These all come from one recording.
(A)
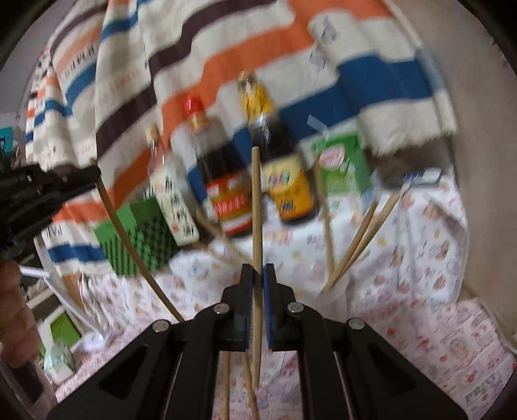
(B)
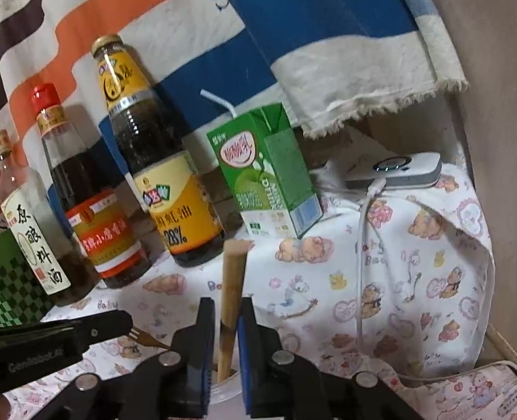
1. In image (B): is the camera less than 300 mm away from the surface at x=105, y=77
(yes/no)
yes
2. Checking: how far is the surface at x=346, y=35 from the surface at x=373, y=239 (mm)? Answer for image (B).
roughly 159 mm
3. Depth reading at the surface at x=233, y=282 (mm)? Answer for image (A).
roughly 320 mm
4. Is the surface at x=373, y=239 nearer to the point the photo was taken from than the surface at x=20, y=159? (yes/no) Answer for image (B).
yes
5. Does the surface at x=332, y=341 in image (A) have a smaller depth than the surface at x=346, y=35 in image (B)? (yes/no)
yes
